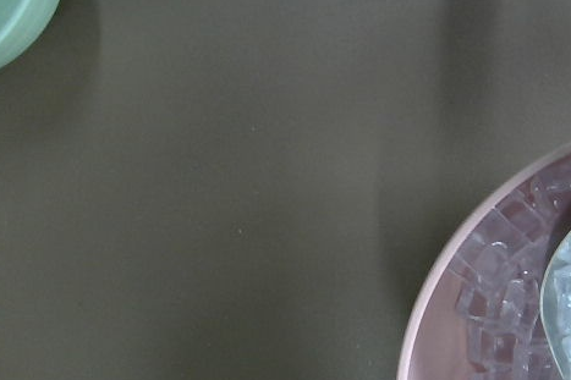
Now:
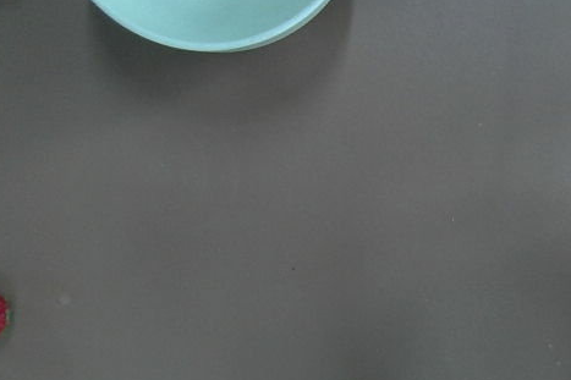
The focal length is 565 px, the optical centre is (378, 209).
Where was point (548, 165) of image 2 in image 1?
[329, 161]
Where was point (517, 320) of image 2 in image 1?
[321, 324]
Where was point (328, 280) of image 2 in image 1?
[117, 310]
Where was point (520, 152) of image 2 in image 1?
[298, 151]
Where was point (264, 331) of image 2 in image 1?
[58, 372]
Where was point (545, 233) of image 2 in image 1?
[337, 232]
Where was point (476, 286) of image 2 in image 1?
[273, 295]
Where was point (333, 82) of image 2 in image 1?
[90, 102]
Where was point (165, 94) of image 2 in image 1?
out of view
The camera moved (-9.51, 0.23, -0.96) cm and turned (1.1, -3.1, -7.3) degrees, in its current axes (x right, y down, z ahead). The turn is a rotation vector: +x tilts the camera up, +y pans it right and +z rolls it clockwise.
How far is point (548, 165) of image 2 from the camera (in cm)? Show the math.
Same point in image 1: (329, 161)
Lens distortion: small
Corrected for the turn = (329, 161) rotated by (-1.1, 3.1, 7.3) degrees = (365, 168)
Parallax in x = 365 - 548 = -183 px
Pixels from centre = 365 - 378 = -13 px
Depth = (focal length * move right - pixels from centre * move ahead) / parallax = (565 * (-9.51) - (-13) * (-0.96)) / (-183) = (-5373.15 - 12.48) / (-183) = -5385.63 / (-183) = 29.4 cm
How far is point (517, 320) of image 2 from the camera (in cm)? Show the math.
Same point in image 1: (321, 324)
Lens distortion: small
Corrected for the turn = (321, 324) rotated by (-1.1, 3.1, 7.3) degrees = (337, 329)
Parallax in x = 337 - 517 = -180 px
Pixels from centre = 337 - 378 = -41 px
Depth = (focal length * move right - pixels from centre * move ahead) / parallax = (565 * (-9.51) - (-41) * (-0.96)) / (-180) = (-5373.15 - 39.36) / (-180) = -5412.51 / (-180) = 30.1 cm
